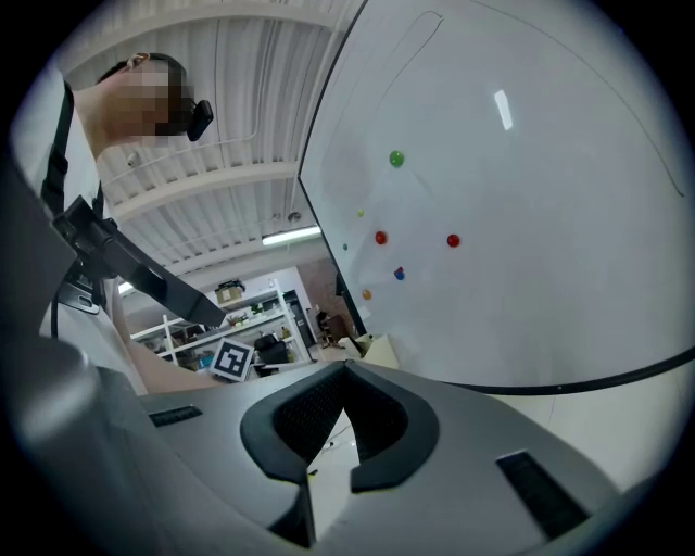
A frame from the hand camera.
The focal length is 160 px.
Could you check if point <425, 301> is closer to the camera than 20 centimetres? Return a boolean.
false
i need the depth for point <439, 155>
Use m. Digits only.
0.213
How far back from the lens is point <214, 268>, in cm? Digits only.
277.1
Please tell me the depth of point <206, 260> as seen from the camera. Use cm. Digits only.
255.1
